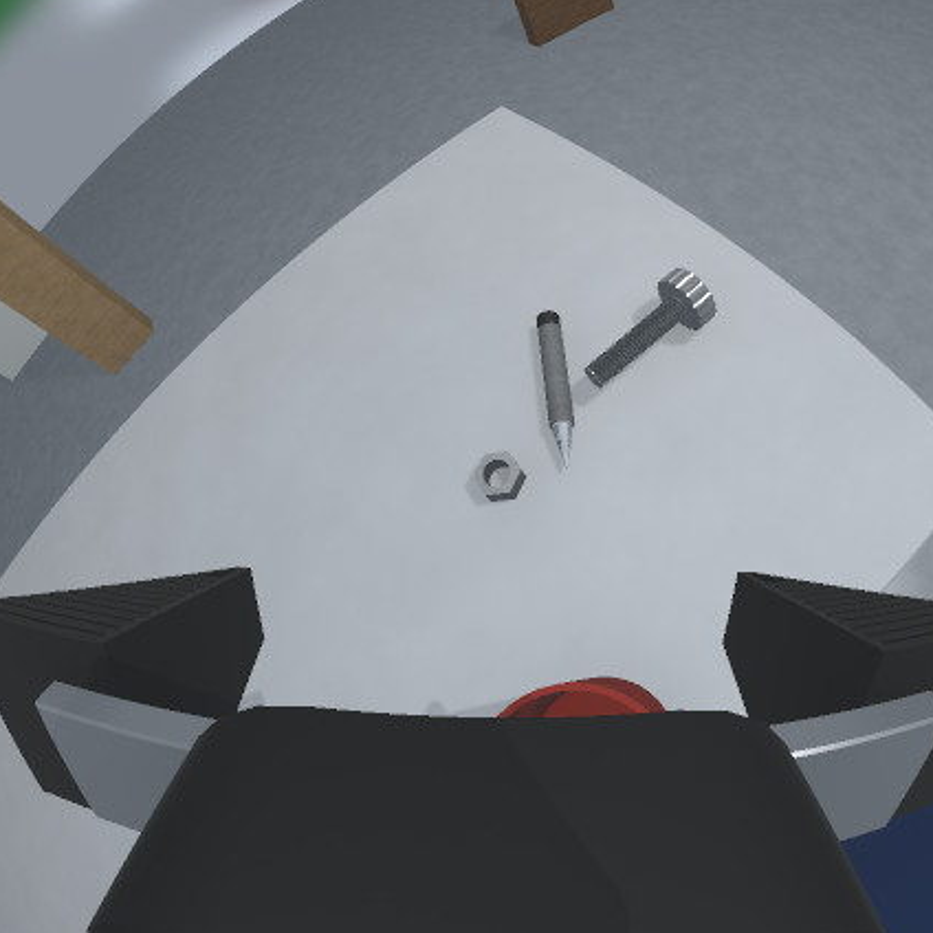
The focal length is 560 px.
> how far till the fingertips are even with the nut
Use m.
about 0.230 m
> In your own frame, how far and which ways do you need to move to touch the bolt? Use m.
right: 0.110 m, then up: 0.057 m, then forward: 0.237 m
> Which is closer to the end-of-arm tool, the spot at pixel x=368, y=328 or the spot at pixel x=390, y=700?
the spot at pixel x=390, y=700
